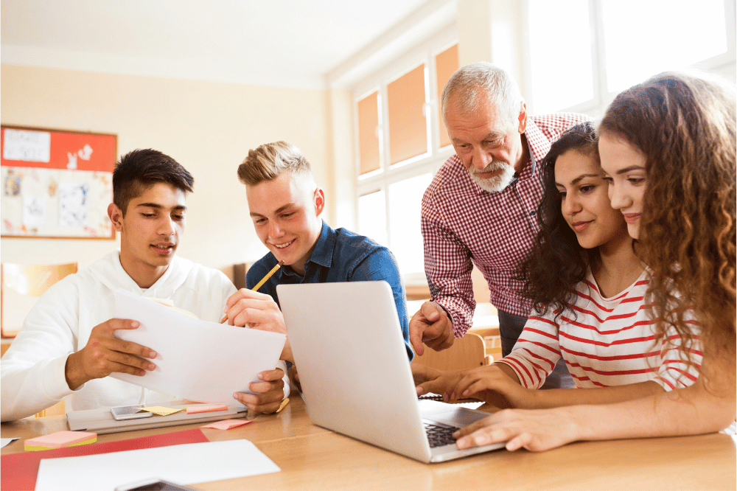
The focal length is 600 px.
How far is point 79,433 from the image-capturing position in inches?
39.8

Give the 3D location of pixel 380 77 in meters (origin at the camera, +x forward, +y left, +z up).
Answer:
(5.43, -0.11, 1.54)

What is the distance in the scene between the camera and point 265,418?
3.82 ft

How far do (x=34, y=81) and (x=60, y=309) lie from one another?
3917 mm

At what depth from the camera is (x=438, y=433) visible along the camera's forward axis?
928 mm

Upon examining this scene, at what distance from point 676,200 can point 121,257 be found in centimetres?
149

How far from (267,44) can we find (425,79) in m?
1.34

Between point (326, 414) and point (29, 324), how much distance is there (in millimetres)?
937

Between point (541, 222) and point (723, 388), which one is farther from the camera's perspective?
point (541, 222)

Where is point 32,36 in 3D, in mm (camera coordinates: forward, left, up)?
(4555, 2567, 1598)

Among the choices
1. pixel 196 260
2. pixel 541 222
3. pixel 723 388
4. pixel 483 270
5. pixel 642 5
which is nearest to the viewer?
pixel 723 388

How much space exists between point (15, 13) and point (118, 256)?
11.0ft

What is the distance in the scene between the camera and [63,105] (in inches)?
191

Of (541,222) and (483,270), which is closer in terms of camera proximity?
(541,222)

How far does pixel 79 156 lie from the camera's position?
4855 mm

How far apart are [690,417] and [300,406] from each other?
0.75m

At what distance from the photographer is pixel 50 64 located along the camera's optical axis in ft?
15.8

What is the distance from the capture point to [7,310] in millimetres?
4516

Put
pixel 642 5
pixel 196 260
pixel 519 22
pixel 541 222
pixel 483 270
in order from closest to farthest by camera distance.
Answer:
pixel 541 222
pixel 483 270
pixel 642 5
pixel 519 22
pixel 196 260

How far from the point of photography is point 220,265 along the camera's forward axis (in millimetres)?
5297

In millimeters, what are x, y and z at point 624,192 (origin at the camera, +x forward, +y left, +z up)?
(1082, -465, 96)

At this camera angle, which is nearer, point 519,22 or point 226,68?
point 519,22

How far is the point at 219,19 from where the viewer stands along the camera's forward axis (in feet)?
14.5
